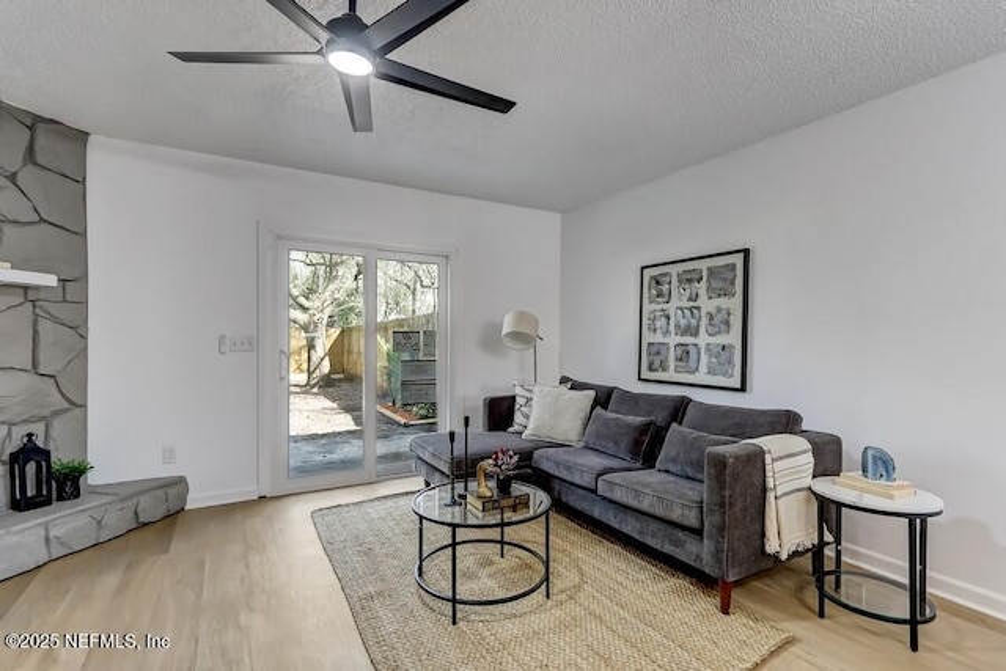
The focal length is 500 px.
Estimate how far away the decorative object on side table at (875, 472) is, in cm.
220.1
